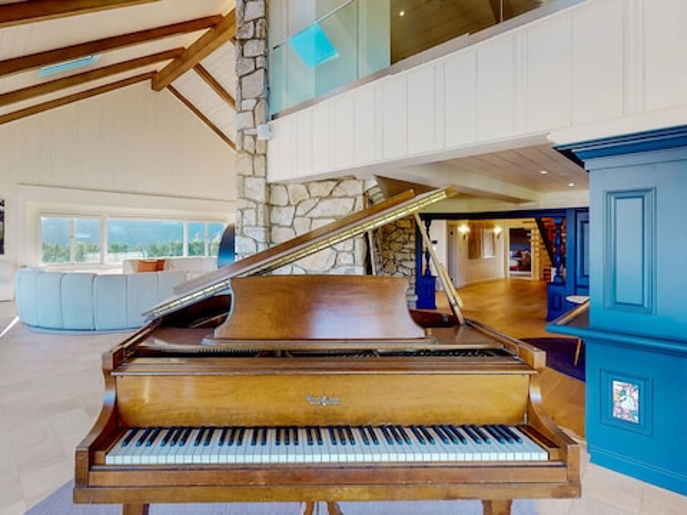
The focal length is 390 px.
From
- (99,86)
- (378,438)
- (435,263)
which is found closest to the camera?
(378,438)

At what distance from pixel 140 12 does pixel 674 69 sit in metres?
6.35

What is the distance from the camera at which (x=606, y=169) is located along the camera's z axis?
7.77 ft

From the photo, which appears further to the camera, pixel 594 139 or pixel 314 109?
pixel 314 109

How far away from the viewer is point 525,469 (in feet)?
3.92

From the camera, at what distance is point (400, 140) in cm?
341

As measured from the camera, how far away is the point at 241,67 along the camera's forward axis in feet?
16.1

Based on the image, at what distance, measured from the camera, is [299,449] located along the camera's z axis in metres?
1.17

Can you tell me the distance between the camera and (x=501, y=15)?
283 cm

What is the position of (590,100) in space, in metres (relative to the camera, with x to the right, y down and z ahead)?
(1.41, -0.90, 2.39)

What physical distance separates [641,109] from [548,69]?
61 centimetres

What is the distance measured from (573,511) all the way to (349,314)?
156 centimetres

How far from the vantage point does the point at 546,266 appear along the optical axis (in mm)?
14845

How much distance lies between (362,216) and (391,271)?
7301mm

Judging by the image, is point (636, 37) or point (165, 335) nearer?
point (165, 335)

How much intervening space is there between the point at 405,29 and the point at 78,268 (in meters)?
9.09

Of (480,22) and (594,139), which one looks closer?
(594,139)

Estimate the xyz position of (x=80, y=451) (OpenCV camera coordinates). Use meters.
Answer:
(-0.73, 0.54, 1.03)

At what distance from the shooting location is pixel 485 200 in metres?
7.76

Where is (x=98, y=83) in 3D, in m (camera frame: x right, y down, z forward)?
(-5.67, -4.01, 8.57)

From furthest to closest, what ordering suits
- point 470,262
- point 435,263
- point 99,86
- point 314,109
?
point 470,262, point 99,86, point 314,109, point 435,263

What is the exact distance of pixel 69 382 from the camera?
3.38 meters

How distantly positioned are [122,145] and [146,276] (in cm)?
598
